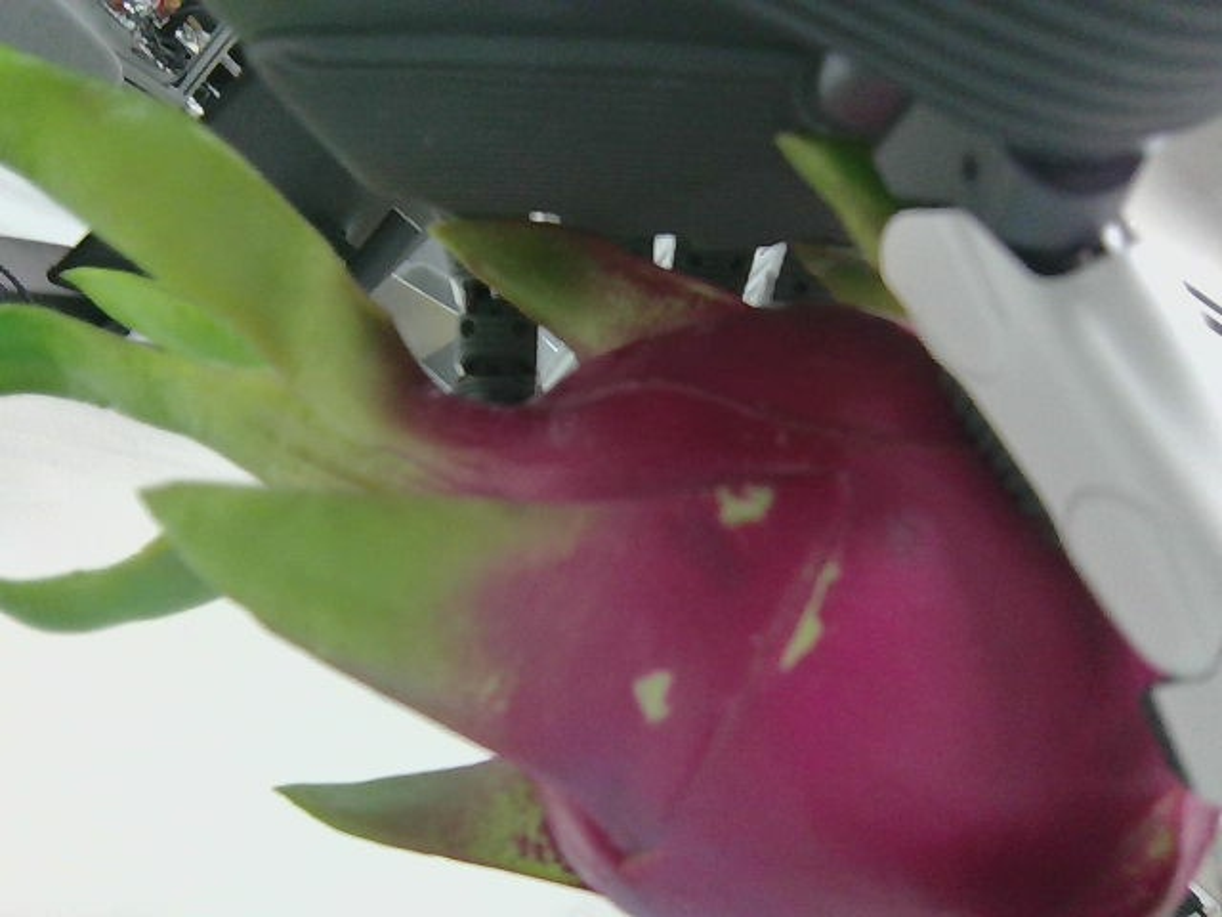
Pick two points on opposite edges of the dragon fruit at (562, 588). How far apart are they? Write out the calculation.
Real span ~ 8.3 cm
Endpoints: (480, 861), (659, 271)
Span in pixels = sqrt((659 - 480)**2 + (861 - 271)**2) = 617 px
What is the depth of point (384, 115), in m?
0.08
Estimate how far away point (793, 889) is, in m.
0.09
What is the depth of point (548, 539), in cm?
9.5
